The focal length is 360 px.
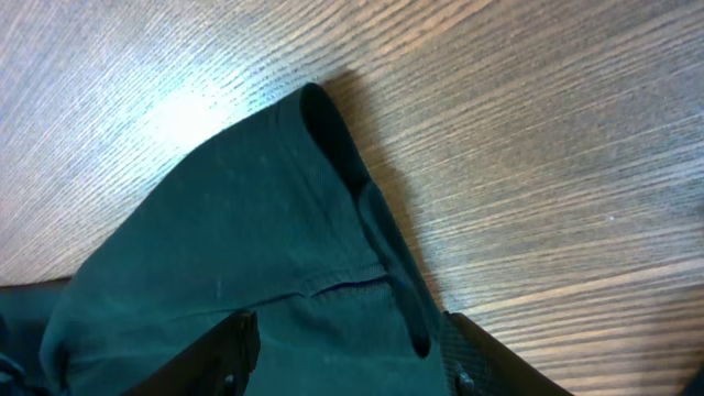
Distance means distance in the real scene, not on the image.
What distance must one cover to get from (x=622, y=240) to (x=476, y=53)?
9.3 cm

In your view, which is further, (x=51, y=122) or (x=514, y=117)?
(x=51, y=122)

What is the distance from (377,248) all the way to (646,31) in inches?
4.98

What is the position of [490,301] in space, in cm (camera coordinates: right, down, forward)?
(6.8, 5.0, 17.0)

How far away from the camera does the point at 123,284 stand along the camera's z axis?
0.248 meters

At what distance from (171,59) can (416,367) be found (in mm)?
208

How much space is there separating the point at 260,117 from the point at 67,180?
181mm

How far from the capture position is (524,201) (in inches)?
5.80

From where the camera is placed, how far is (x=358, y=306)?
0.188 metres

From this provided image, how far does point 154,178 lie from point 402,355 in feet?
0.588

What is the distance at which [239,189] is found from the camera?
0.612ft

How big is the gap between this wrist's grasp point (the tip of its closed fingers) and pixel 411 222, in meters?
0.083

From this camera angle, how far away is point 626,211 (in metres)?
0.135

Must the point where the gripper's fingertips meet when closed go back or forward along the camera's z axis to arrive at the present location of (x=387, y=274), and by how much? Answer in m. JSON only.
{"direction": "forward", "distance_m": 0.080}

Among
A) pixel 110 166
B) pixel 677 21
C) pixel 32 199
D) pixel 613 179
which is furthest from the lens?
pixel 32 199

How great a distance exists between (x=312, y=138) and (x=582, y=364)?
0.537 feet

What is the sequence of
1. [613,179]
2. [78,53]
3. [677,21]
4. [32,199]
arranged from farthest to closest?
[32,199] → [78,53] → [613,179] → [677,21]

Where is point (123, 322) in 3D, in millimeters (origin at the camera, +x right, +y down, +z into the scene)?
(-174, 97, 273)

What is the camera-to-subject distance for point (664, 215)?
131 millimetres

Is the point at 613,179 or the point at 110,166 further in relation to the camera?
the point at 110,166

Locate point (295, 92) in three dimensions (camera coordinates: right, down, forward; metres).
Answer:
(-0.023, -0.045, 0.156)

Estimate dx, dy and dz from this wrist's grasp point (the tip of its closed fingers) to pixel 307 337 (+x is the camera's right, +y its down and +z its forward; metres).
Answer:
(-0.024, 0.047, 0.112)

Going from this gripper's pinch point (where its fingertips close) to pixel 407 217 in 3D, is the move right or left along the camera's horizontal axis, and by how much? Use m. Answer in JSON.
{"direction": "right", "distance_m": 0.028}

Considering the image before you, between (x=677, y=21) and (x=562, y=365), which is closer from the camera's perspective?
(x=677, y=21)

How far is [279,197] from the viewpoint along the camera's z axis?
179 mm

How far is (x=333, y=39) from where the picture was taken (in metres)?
0.150

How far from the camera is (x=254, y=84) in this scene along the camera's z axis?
6.71 inches
